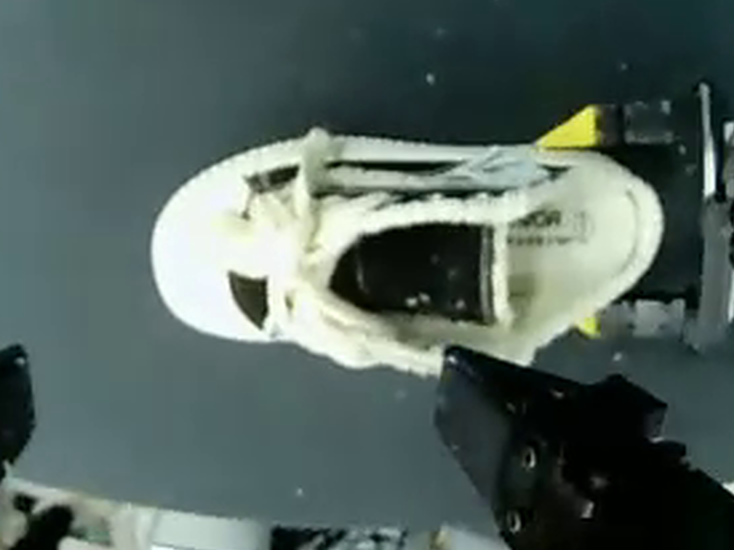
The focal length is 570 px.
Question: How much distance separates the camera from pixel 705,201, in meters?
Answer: 0.247 m

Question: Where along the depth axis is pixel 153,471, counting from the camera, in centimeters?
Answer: 35.7 cm

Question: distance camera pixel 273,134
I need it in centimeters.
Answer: 29.2 cm

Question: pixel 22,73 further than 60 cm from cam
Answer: no

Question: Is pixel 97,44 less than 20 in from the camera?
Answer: yes

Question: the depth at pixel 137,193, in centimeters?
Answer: 29.7 cm

